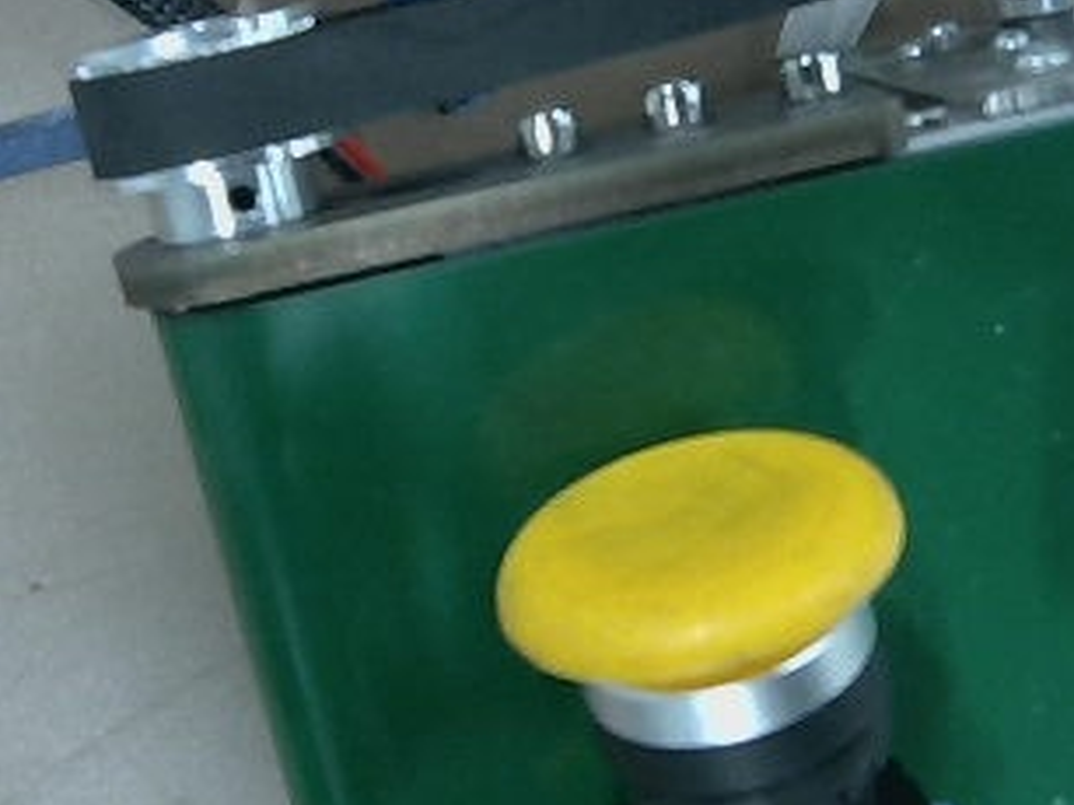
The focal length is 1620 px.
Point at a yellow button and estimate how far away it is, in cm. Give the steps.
Location: (708, 558)
Edge pixels: (499, 602), (901, 521)
Size in the image = √((901 − 499)² + (602 − 521)²) = 410 px
Real size ≈ 4.1 cm
Depth = focal length × real size / size in the image = 1620 × 4.1 / 410 = 16.2 cm
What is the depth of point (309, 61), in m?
0.159
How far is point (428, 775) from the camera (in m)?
0.178
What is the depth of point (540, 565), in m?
0.163
